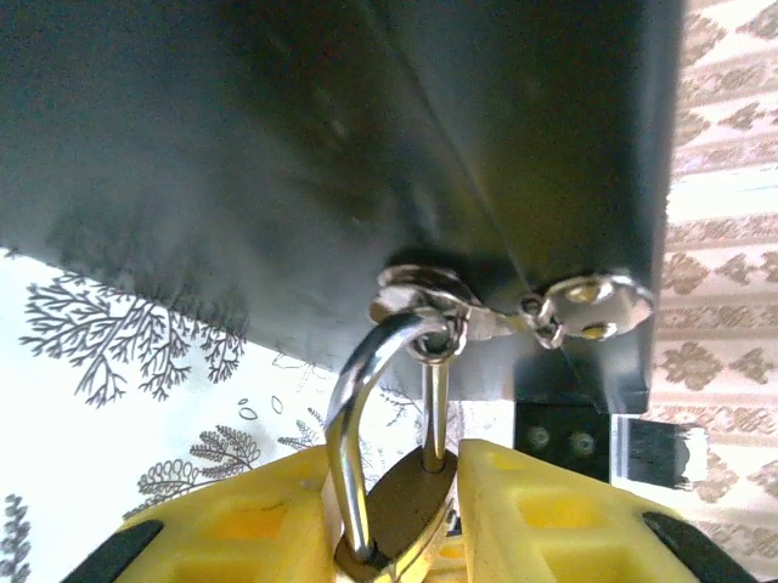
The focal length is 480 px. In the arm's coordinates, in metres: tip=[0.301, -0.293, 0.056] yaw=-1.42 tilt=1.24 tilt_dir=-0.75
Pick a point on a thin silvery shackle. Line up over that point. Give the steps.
Thin silvery shackle: at (356, 401)
Spot straight below the gripper: (402, 465)
Gap right in the image ≈ -0.033 m
Gap up in the image ≈ 0.014 m
Image right, in the arm's axes = (cos(yaw), sin(yaw)) = (cos(-1.42), sin(-1.42)) = (0.150, -0.989)
Image up, in the arm's axes = (-sin(yaw), cos(yaw)) = (0.989, 0.150)
Move = gap right × image right + gap up × image up = -0.033 × (0.150, -0.989) + 0.014 × (0.989, 0.150) = (0.009, 0.035) m
Target = tip + move = (0.301, -0.293) + (0.009, 0.035) = (0.310, -0.258) m
Length of the move = √(0.009² + 0.035²) = 0.036 m
Lined up before moving (within 0.02 m)? 0.036 ≥ 0.02, so no
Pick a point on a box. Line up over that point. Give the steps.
Box: at (303, 147)
Spot straight below the gripper: (402, 465)
Gap right in the image ≈ -0.052 m
Gap up in the image ≈ 0.041 m
Image right, in the arm's axes = (cos(yaw), sin(yaw)) = (cos(-1.42), sin(-1.42)) = (0.150, -0.989)
Image up, in the arm's axes = (-sin(yaw), cos(yaw)) = (0.989, 0.150)
Move = gap right × image right + gap up × image up = -0.052 × (0.150, -0.989) + 0.041 × (0.989, 0.150) = (0.033, 0.058) m
Target = tip + move = (0.301, -0.293) + (0.033, 0.058) = (0.334, -0.235) m
Length of the move = √(0.033² + 0.058²) = 0.067 m
Lined up before moving (within 0.02 m)? 0.067 ≥ 0.02, so no
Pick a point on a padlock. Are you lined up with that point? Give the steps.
Padlock: at (401, 531)
Spot straight below the gripper: (402, 465)
Gap right in the image ≈ -0.010 m
Gap up in the image ≈ -0.009 m
Image right, in the arm's axes = (cos(yaw), sin(yaw)) = (cos(-1.42), sin(-1.42)) = (0.150, -0.989)
Image up, in the arm's axes = (-sin(yaw), cos(yaw)) = (0.989, 0.150)
Move = gap right × image right + gap up × image up = -0.010 × (0.150, -0.989) + (-0.009) × (0.989, 0.150) = (-0.010, 0.009) m
Target = tip + move = (0.301, -0.293) + (-0.010, 0.009) = (0.291, -0.284) m
Length of the move = √((-0.010)² + 0.009²) = 0.013 m
Lined up (within 0.02 m)? 0.013 < 0.02, so yes
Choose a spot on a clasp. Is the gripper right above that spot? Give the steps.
Clasp: at (486, 310)
Spot straight below the gripper: (402, 465)
Gap right in the image ≈ -0.012 m (measured parallel to the ground, though from here the point appears right of the landing spot)
Gap up in the image ≈ 0.028 m
Image right, in the arm's axes = (cos(yaw), sin(yaw)) = (cos(-1.42), sin(-1.42)) = (0.150, -0.989)
Image up, in the arm's axes = (-sin(yaw), cos(yaw)) = (0.989, 0.150)
Move = gap right × image right + gap up × image up = -0.012 × (0.150, -0.989) + 0.028 × (0.989, 0.150) = (0.026, 0.016) m
Target = tip + move = (0.301, -0.293) + (0.026, 0.016) = (0.327, -0.277) m
Length of the move = √(0.026² + 0.016²) = 0.031 m
Lined up (within 0.02 m)? 0.031 ≥ 0.02, so no
